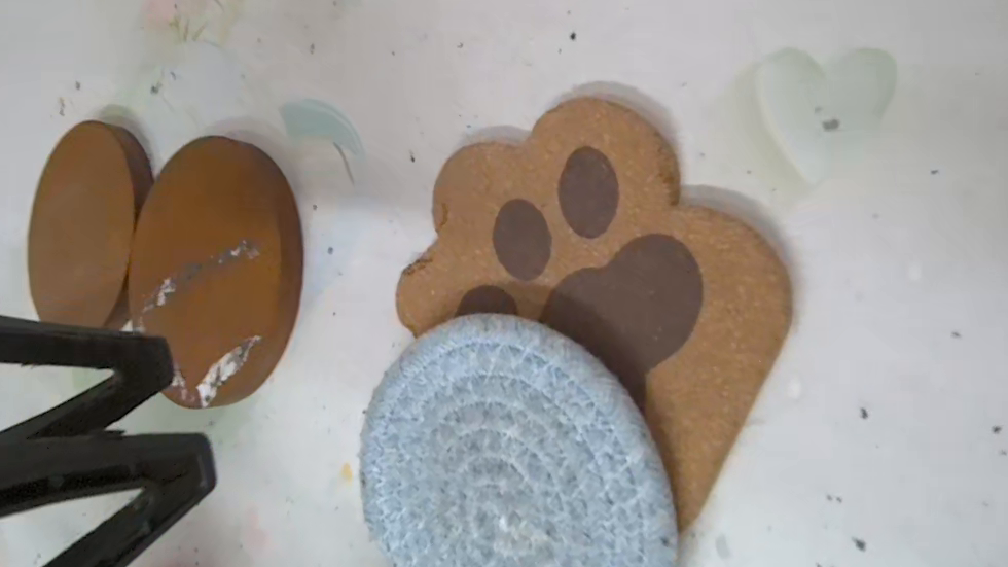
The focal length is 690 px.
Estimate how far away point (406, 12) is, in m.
0.257
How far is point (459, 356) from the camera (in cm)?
21.2
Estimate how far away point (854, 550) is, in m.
0.165
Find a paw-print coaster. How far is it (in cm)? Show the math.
Location: (572, 243)
Edge pixels: (444, 164), (757, 391)
Size in the image = sqrt((757 - 444)**2 + (391 - 164)**2) = 387 px
Physical size ~ 11.9 cm
Distance from the camera = focal length * physical size / size in the image = 690 * 11.9 / 387 = 21.2 cm
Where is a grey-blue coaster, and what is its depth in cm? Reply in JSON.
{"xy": [517, 492], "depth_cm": 20.1}
